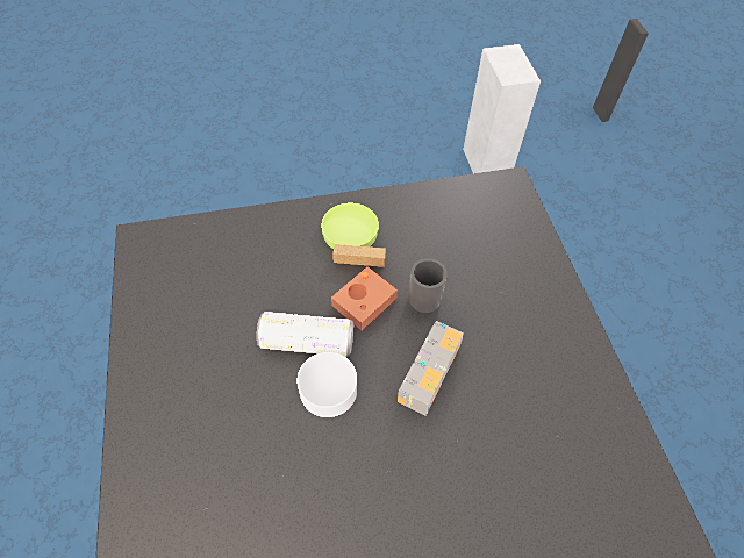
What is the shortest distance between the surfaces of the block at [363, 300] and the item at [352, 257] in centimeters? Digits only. 2
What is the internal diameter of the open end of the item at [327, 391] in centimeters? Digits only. 8
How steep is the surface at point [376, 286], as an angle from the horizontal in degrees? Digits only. 0
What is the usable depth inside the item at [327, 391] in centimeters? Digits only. 3
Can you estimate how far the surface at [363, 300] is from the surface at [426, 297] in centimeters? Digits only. 10
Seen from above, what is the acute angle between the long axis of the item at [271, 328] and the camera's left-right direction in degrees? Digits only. 6
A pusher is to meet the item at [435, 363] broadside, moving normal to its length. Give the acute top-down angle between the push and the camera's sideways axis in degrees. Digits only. 27
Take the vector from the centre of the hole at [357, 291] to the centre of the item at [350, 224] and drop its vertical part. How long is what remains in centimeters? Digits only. 14
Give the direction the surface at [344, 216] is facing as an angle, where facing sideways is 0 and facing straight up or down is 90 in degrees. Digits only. 89
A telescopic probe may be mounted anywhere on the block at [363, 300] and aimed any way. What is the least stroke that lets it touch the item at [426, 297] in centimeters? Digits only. 2
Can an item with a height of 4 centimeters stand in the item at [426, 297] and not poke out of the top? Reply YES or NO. YES
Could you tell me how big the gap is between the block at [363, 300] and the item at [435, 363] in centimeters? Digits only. 8
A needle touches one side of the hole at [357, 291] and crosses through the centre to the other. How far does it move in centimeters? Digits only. 3
